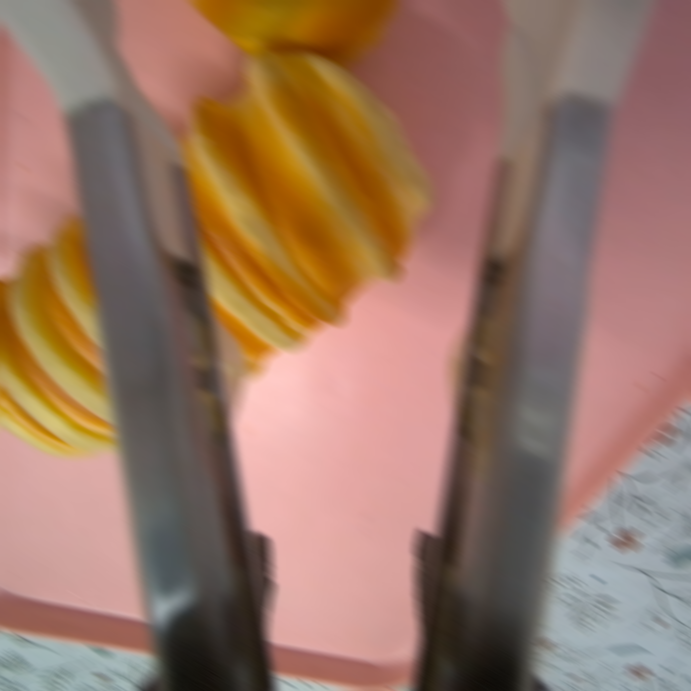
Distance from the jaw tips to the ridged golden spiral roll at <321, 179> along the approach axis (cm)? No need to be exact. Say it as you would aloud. three centimetres
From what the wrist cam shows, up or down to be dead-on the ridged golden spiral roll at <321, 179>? up
